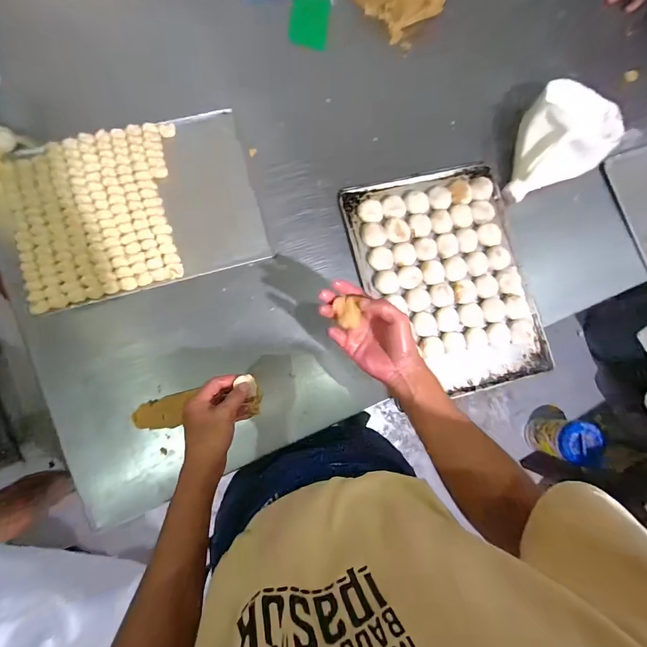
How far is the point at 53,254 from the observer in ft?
2.161

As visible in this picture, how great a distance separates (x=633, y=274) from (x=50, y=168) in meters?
1.277

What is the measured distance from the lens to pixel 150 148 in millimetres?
720

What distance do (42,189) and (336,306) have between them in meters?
0.640

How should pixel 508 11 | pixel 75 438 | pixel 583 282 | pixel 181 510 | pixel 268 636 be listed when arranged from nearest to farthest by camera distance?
pixel 268 636
pixel 181 510
pixel 75 438
pixel 583 282
pixel 508 11

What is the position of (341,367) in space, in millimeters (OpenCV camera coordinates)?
(37, 88, 684)

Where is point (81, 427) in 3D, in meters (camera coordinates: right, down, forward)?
(-0.454, 0.195, 0.634)

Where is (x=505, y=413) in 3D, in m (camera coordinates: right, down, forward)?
(0.857, 0.427, 1.608)

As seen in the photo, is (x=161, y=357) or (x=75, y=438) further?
(x=161, y=357)

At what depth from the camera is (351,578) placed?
11.52 inches

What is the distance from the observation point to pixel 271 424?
66.1 cm

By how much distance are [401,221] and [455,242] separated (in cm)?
11.9

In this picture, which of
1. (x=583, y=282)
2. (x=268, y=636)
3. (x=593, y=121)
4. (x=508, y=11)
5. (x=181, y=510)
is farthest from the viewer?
(x=508, y=11)

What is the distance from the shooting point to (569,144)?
67.8cm

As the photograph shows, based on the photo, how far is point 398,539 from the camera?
320 mm

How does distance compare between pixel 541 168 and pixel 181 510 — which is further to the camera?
pixel 541 168

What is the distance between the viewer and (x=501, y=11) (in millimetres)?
948

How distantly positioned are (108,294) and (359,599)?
2.171 ft

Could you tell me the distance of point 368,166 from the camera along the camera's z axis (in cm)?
78.5

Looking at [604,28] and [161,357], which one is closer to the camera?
[161,357]

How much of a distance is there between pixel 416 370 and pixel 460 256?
347 millimetres

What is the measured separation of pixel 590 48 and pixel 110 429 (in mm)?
1538

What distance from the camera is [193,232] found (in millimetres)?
803
